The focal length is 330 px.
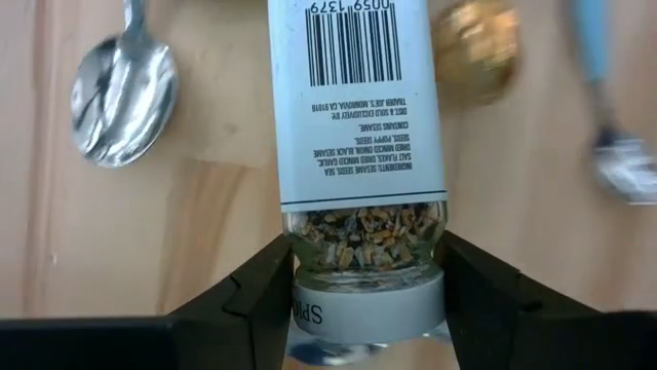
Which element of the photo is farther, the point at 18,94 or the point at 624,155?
the point at 624,155

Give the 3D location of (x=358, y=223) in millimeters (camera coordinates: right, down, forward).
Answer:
(7, 8, 80)

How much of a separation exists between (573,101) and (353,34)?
153mm

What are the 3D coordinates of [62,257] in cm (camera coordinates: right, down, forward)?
(-12.0, 3.1, 14.7)

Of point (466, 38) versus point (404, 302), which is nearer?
point (404, 302)

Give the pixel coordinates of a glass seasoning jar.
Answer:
(353, 122)

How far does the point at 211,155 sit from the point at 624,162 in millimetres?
202

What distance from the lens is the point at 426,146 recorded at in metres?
0.080

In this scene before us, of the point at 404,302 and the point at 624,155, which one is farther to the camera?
the point at 624,155

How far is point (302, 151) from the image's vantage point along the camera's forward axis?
8.0 centimetres

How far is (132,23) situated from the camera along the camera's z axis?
139mm

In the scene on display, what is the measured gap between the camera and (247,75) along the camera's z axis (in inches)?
5.92

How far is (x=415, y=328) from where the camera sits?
79 mm

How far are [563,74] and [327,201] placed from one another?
16.5cm

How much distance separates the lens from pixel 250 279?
7.3 cm

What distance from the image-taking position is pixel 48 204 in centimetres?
14.4

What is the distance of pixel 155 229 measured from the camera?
151 millimetres

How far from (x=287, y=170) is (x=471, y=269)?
0.049 meters
